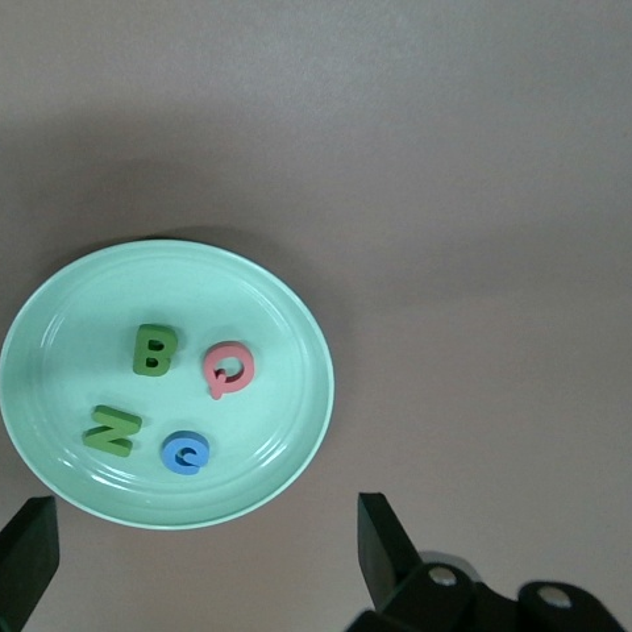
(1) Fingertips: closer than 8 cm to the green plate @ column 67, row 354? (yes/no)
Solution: no
